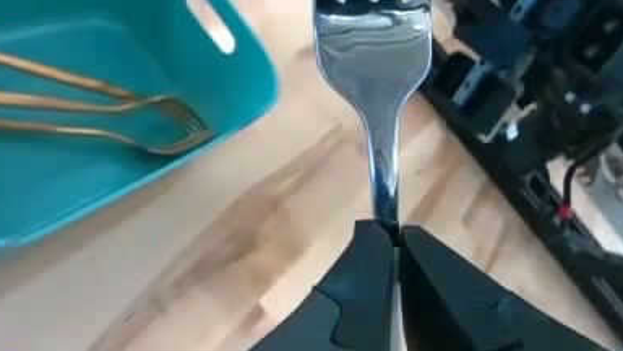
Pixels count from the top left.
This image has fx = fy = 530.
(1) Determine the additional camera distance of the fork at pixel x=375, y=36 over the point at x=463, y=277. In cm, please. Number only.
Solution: 2.3
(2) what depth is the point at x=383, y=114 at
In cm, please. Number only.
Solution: 10.4
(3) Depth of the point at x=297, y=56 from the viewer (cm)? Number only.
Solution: 47.0
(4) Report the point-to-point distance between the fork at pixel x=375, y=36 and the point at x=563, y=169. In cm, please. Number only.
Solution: 61.1
